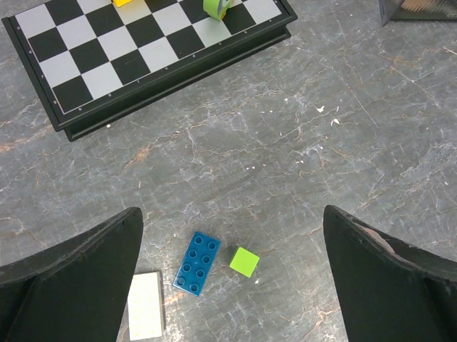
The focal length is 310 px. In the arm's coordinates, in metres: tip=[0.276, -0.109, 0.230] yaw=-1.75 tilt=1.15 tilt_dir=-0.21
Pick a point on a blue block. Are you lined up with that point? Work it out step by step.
Blue block: at (204, 245)
Where the gripper would land if lowered straight down: (223, 240)
Gap right in the image ≈ -0.022 m
Gap up in the image ≈ -0.007 m
Image right, in the arm's axes = (cos(yaw), sin(yaw)) = (cos(-1.75), sin(-1.75)) = (-0.178, -0.984)
Image up, in the arm's axes = (-sin(yaw), cos(yaw)) = (0.984, -0.178)
Move = gap right × image right + gap up × image up = -0.022 × (-0.178, -0.984) + (-0.007) × (0.984, -0.178) = (-0.003, 0.023) m
Target = tip + move = (0.276, -0.109) + (-0.003, 0.023) = (0.273, -0.086) m
Length of the move = √((-0.003)² + 0.023²) = 0.023 m
Lined up (within 0.02 m)? 0.023 ≥ 0.02, so no
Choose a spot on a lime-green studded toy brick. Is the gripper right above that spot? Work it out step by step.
Lime-green studded toy brick: at (244, 261)
Where the gripper would land if lowered straight down: (223, 240)
Gap right in the image ≈ 0.022 m
Gap up in the image ≈ -0.024 m
Image right, in the arm's axes = (cos(yaw), sin(yaw)) = (cos(-1.75), sin(-1.75)) = (-0.178, -0.984)
Image up, in the arm's axes = (-sin(yaw), cos(yaw)) = (0.984, -0.178)
Move = gap right × image right + gap up × image up = 0.022 × (-0.178, -0.984) + (-0.024) × (0.984, -0.178) = (-0.028, -0.017) m
Target = tip + move = (0.276, -0.109) + (-0.028, -0.017) = (0.248, -0.126) m
Length of the move = √((-0.028)² + (-0.017)²) = 0.033 m
Lined up (within 0.02 m)? 0.033 ≥ 0.02, so no
